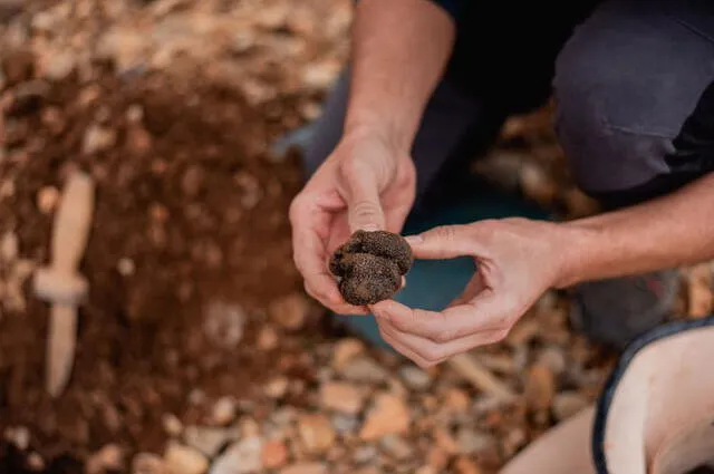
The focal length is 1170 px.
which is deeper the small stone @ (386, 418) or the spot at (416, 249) The small stone @ (386, 418)
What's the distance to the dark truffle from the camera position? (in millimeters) 672 millimetres
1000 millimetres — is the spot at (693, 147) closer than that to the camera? Yes
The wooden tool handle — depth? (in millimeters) 970 millimetres
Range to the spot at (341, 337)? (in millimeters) 974 millimetres
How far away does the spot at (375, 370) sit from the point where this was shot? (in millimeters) 954 millimetres
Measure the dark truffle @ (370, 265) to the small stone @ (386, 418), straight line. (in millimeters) 276 millimetres
